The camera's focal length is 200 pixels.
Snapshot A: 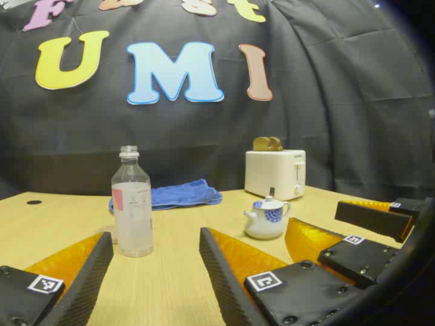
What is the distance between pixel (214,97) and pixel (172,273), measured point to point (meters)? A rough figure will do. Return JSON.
{"estimate_m": 0.68}

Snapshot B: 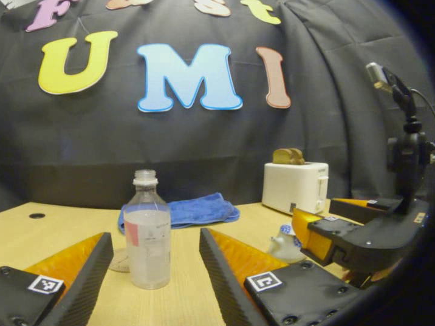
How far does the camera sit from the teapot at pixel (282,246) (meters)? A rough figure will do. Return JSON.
{"estimate_m": 0.31}

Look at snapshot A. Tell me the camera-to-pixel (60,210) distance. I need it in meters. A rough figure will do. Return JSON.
{"estimate_m": 0.44}

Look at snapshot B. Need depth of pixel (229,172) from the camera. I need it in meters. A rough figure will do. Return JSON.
{"estimate_m": 0.71}

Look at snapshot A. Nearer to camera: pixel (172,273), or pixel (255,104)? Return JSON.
{"estimate": "pixel (172,273)"}

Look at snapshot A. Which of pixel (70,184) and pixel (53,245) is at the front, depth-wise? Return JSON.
{"estimate": "pixel (53,245)"}

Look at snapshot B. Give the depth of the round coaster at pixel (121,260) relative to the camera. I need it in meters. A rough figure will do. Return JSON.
{"estimate_m": 0.31}

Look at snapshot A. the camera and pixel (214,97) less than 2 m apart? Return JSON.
{"estimate": true}

